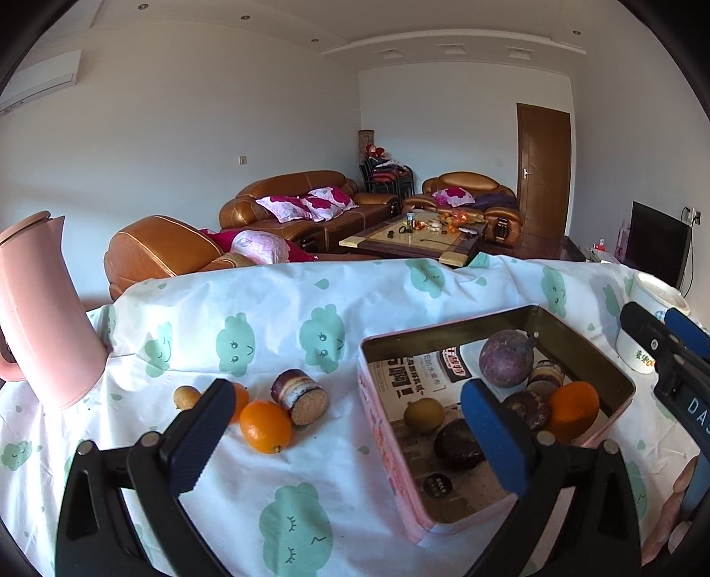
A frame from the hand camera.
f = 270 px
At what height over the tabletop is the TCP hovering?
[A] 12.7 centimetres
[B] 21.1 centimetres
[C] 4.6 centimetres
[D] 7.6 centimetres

D

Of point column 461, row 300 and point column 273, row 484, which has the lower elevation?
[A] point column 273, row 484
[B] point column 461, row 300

A

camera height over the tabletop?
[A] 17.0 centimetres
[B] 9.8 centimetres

A

